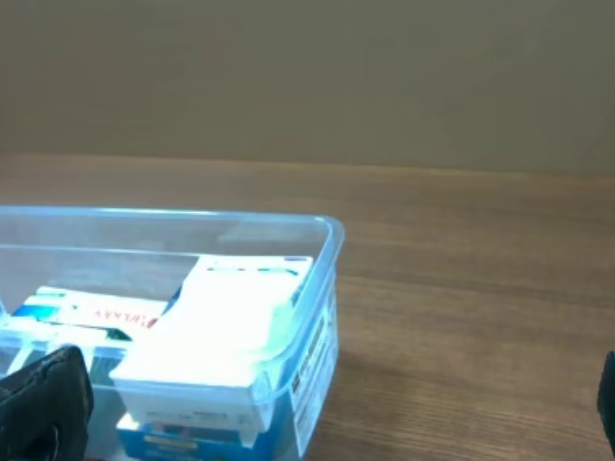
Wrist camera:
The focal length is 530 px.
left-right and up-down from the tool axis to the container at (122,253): 7.1in to the left / 5.7in down
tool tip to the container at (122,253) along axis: 10.5in
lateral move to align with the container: 7.1in to the left
